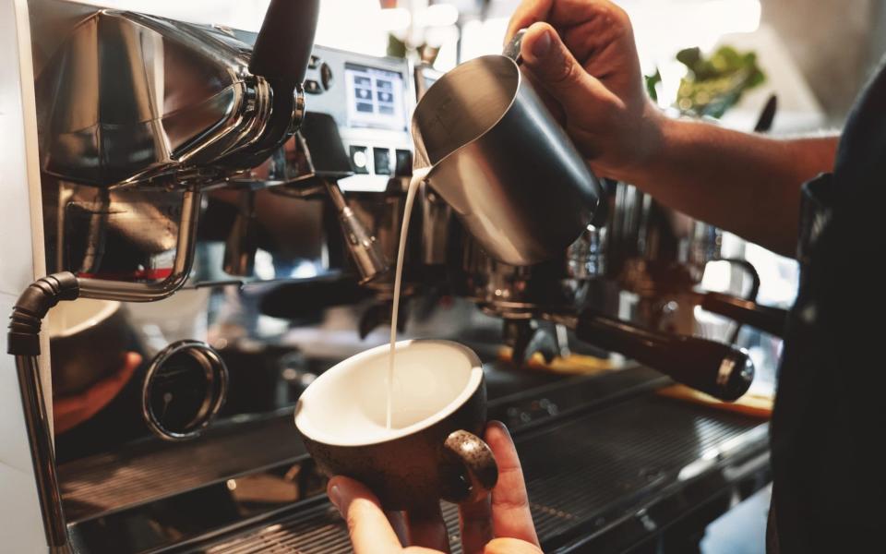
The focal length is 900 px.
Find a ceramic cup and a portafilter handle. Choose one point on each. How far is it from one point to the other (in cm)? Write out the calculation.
Ceramic cup: at (415, 429), depth ≈ 41.7 cm
Portafilter handle: at (669, 355), depth ≈ 59.6 cm
Gap across the image ≈ 16.3 cm
Depth gap = 59.6 − 41.7 = 17.9 cm
Straight-line distance = √(gap across the image² + depth gap²) = √(16.3² + 17.9²) = 24.2 cm
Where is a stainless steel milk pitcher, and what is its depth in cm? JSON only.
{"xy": [503, 161], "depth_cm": 46.8}
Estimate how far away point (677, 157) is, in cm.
69.4
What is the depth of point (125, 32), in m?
0.47
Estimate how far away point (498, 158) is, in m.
0.47
